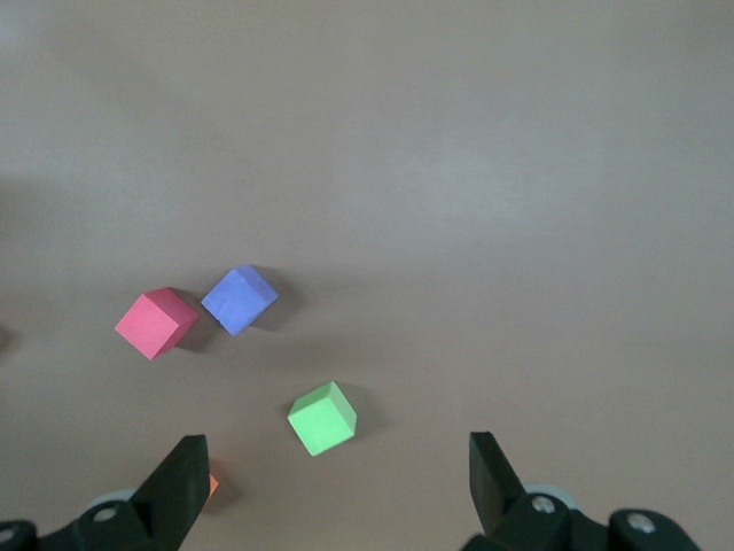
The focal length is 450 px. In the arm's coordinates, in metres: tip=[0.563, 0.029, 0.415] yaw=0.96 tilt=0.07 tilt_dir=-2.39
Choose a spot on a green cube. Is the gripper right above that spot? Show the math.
Green cube: pixel (322, 418)
Where the gripper would land: (380, 290)
Offset right in the picture: about -0.070 m
Offset up in the picture: about -0.149 m
Picture right, in the arm's axes = (cos(yaw), sin(yaw)) = (cos(0.96), sin(0.96)) = (0.574, 0.819)
Picture up, in the arm's axes = (-sin(yaw), cos(yaw)) = (-0.819, 0.574)
Move = offset right * picture right + offset up * picture up = -0.070 * (0.574, 0.819) + (-0.149) * (-0.819, 0.574) = (0.082, -0.143) m
New position = tip + move = (0.563, 0.029) + (0.082, -0.143) = (0.645, -0.114) m
Length of the move = sqrt(0.082^2 + (-0.143)^2) = 0.165 m
Lined up (within 0.02 m)? 0.165 >= 0.02, so no
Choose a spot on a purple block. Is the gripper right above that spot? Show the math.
Purple block: pixel (241, 297)
Where the gripper would land: (380, 290)
Offset right in the picture: about -0.164 m
Offset up in the picture: about 0.000 m
Picture right, in the arm's axes = (cos(yaw), sin(yaw)) = (cos(0.96), sin(0.96)) = (0.574, 0.819)
Picture up, in the arm's axes = (-sin(yaw), cos(yaw)) = (-0.819, 0.574)
Move = offset right * picture right + offset up * picture up = -0.164 * (0.574, 0.819) + 0.000 * (-0.819, 0.574) = (-0.094, -0.134) m
New position = tip + move = (0.563, 0.029) + (-0.094, -0.134) = (0.469, -0.105) m
Length of the move = sqrt((-0.094)^2 + (-0.134)^2) = 0.164 m
Lined up (within 0.02 m)? 0.164 >= 0.02, so no
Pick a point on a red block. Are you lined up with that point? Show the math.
Red block: pixel (156, 321)
Where the gripper would land: (380, 290)
Offset right in the picture: about -0.268 m
Offset up in the picture: about -0.027 m
Picture right, in the arm's axes = (cos(yaw), sin(yaw)) = (cos(0.96), sin(0.96)) = (0.574, 0.819)
Picture up, in the arm's axes = (-sin(yaw), cos(yaw)) = (-0.819, 0.574)
Move = offset right * picture right + offset up * picture up = -0.268 * (0.574, 0.819) + (-0.027) * (-0.819, 0.574) = (-0.132, -0.235) m
New position = tip + move = (0.563, 0.029) + (-0.132, -0.235) = (0.431, -0.206) m
Length of the move = sqrt((-0.132)^2 + (-0.235)^2) = 0.270 m
Lined up (within 0.02 m)? 0.270 >= 0.02, so no
